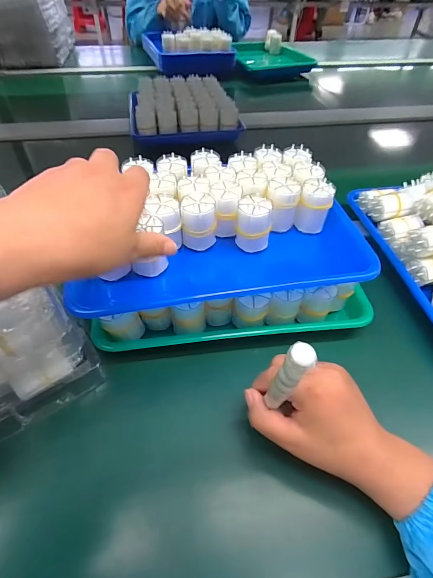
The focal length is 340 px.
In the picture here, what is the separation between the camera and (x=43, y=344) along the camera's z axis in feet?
1.15

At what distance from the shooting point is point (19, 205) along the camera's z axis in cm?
18.4

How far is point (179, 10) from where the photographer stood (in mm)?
1120

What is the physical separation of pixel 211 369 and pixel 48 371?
0.20 m

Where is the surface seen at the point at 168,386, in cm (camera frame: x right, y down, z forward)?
(-6.3, 12.8, 44.9)

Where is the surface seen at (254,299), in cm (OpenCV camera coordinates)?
(4.2, 1.1, 37.7)

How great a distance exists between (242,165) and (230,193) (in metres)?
0.07

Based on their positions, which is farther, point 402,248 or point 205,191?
point 402,248

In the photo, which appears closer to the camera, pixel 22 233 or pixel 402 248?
pixel 22 233

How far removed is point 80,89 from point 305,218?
1.54m

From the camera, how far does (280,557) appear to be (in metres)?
0.44

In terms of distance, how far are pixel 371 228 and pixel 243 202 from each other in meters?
0.25

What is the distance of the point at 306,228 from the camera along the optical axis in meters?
0.44

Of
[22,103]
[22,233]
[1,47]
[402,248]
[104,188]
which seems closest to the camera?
[22,233]

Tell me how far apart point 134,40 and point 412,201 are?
135.9cm

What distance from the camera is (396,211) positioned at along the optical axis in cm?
51.8

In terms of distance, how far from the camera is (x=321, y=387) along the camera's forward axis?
0.27 metres

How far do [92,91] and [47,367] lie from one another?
160.2 centimetres

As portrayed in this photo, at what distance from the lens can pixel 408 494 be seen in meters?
0.26

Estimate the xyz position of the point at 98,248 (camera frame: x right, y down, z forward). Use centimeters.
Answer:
(-7.4, -2.5, 21.5)

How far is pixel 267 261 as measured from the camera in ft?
1.50

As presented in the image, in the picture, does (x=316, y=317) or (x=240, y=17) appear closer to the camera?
(x=316, y=317)

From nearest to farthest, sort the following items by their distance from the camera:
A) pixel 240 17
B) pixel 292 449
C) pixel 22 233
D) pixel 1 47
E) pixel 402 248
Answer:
pixel 22 233, pixel 292 449, pixel 402 248, pixel 1 47, pixel 240 17
